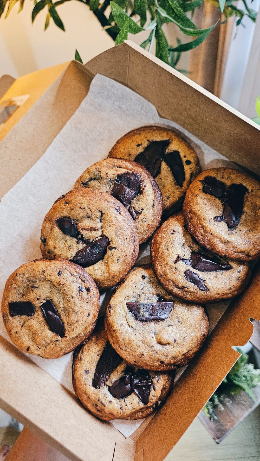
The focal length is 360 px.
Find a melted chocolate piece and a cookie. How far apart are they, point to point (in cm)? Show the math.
Melted chocolate piece: at (203, 262), depth ~ 31.0 cm
Cookie: at (153, 323), depth ~ 30.9 cm
Difference across the image ~ 6.9 cm
Depth difference = 31.0 - 30.9 = 0.1 cm
Distance = sqrt(difference across the image**2 + depth difference**2) = sqrt(6.9**2 + 0.1**2) = 6.9 cm
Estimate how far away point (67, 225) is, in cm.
31.4
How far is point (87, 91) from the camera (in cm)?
35.2
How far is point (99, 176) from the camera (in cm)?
33.0
